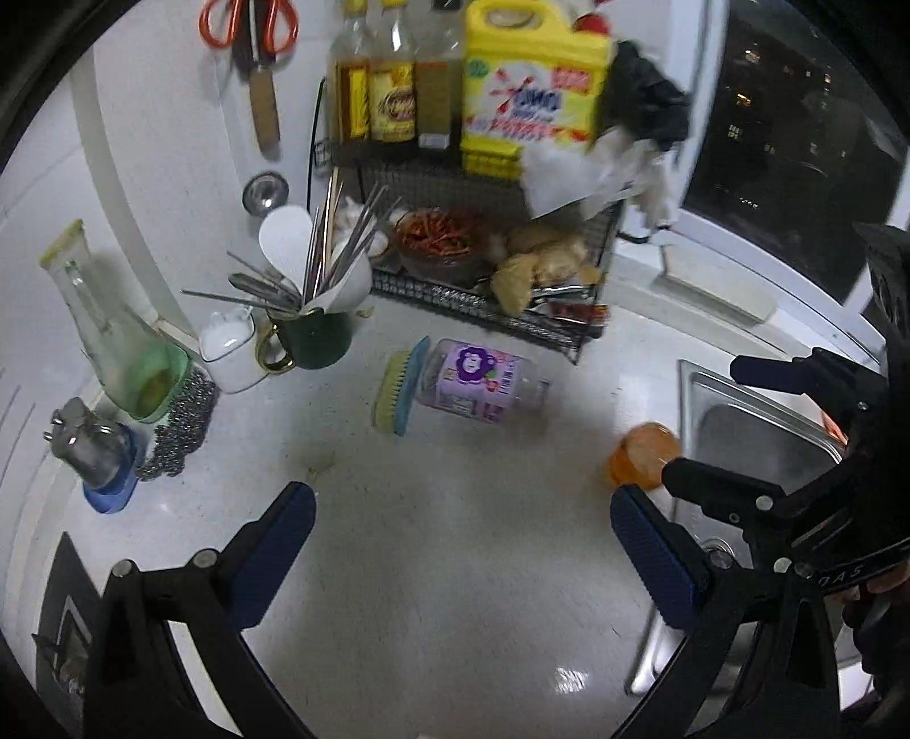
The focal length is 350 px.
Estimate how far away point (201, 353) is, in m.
0.299
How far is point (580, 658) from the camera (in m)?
0.201
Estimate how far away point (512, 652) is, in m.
0.209
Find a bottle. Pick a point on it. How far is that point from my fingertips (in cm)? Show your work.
Where the fingertips would meet: pixel (460, 473), depth ≈ 13.1 cm
Bottle: pixel (491, 386), depth ≈ 30.3 cm
Ahead = object depth − fingertip depth = 30.3 − 13.1 = 17.2 cm
Right of the fingertips ≈ 2.7 cm
Down from the fingertips ≈ -3.2 cm
Straight-line distance = √(ahead² + right² + down²) = √(17.2² + 2.7² + (-3.2)²) = 17.7 cm
